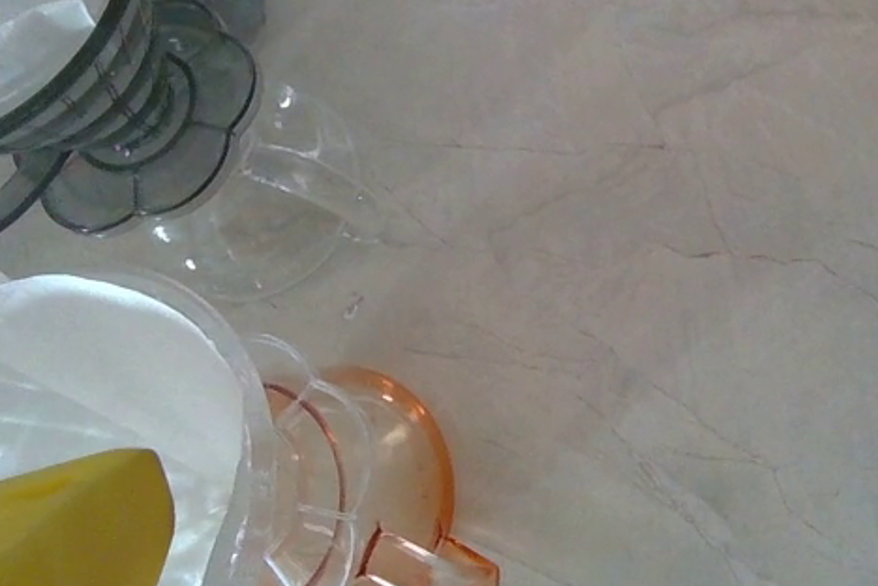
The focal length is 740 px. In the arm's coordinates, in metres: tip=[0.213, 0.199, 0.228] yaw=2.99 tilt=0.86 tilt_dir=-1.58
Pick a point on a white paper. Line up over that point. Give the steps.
White paper: pixel (98, 357)
Where the gripper would land: (618, 503)
Error right in the image ≈ -0.113 m
Error up in the image ≈ 0.031 m
Image right, in the arm's axes = (cos(yaw), sin(yaw)) = (cos(2.99), sin(2.99)) = (-0.989, 0.151)
Image up, in the arm's axes = (-sin(yaw), cos(yaw)) = (-0.151, -0.989)
Move = error right · image right + error up · image up = -0.113 · (-0.989, 0.151) + 0.031 · (-0.151, -0.989) = (0.107, -0.048) m
Goal = tip + move = (0.213, 0.199) + (0.107, -0.048) = (0.320, 0.151) m
Distance to move = √(0.107² + (-0.048)²) = 0.117 m
Lined up to begin with (within 0.02 m)? 0.117 ≥ 0.02, so no
